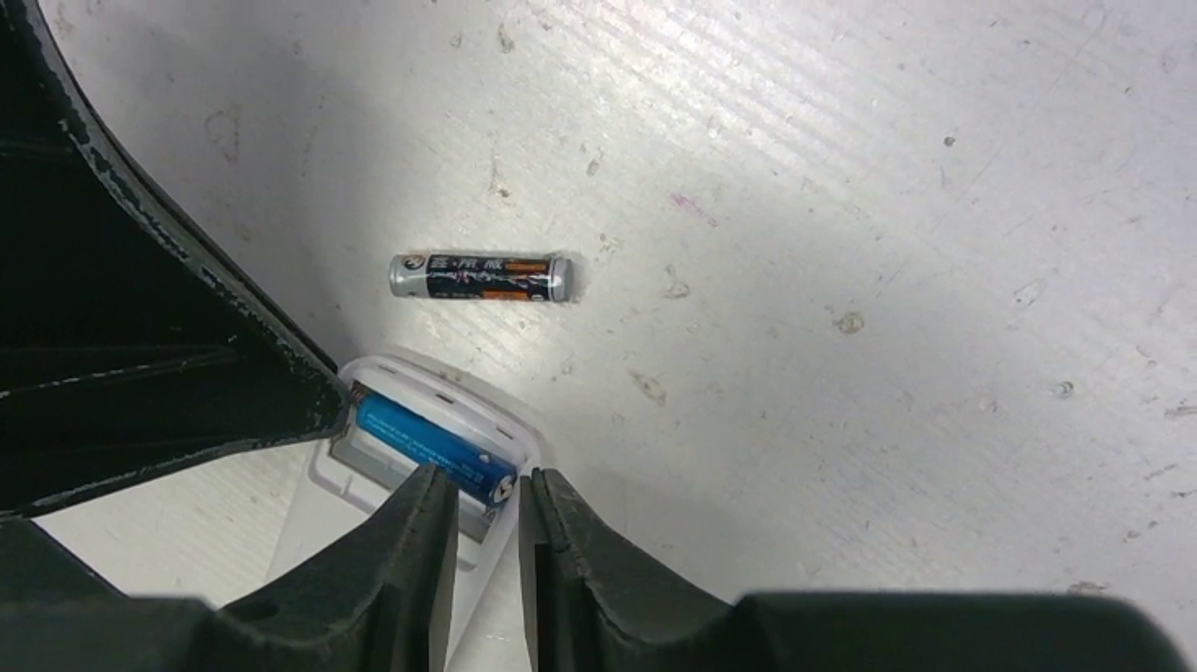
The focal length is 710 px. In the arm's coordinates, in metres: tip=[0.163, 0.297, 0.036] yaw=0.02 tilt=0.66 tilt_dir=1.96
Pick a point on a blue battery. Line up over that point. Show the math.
Blue battery: at (478, 472)
Spot straight below the gripper: (512, 444)
Error right in the image ≈ -0.007 m
Error up in the image ≈ -0.006 m
Image right, in the arm's axes = (cos(yaw), sin(yaw)) = (cos(0.02), sin(0.02)) = (1.000, 0.020)
Image up, in the arm's axes = (-sin(yaw), cos(yaw)) = (-0.020, 1.000)
Move = error right · image right + error up · image up = -0.007 · (1.000, 0.020) + (-0.006) · (-0.020, 1.000) = (-0.007, -0.006) m
Goal = tip + move = (0.163, 0.297) + (-0.007, -0.006) = (0.156, 0.291) m
Distance to move = √((-0.007)² + (-0.006)²) = 0.009 m
Already lined up (within 0.02 m)? 0.009 < 0.02, so yes
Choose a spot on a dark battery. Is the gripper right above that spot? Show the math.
Dark battery: at (431, 276)
Spot straight below the gripper: (512, 444)
Error right in the image ≈ -0.019 m
Error up in the image ≈ 0.039 m
Image right, in the arm's axes = (cos(yaw), sin(yaw)) = (cos(0.02), sin(0.02)) = (1.000, 0.020)
Image up, in the arm's axes = (-sin(yaw), cos(yaw)) = (-0.020, 1.000)
Move = error right · image right + error up · image up = -0.019 · (1.000, 0.020) + 0.039 · (-0.020, 1.000) = (-0.020, 0.039) m
Goal = tip + move = (0.163, 0.297) + (-0.020, 0.039) = (0.143, 0.336) m
Distance to move = √((-0.020)² + 0.039²) = 0.044 m
Lined up (within 0.02 m)? 0.044 ≥ 0.02, so no
